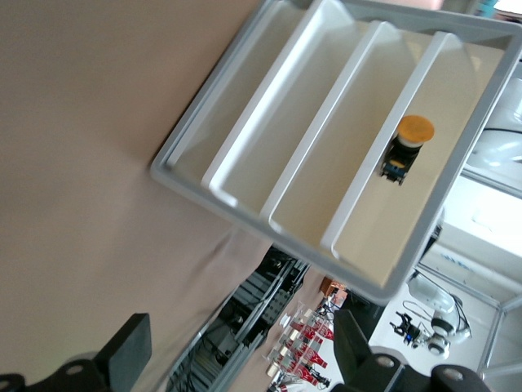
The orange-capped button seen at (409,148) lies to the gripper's right.
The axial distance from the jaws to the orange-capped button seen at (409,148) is 18.8 cm.
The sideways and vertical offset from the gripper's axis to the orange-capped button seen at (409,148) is 16.8 cm to the right and 10.2 cm up.
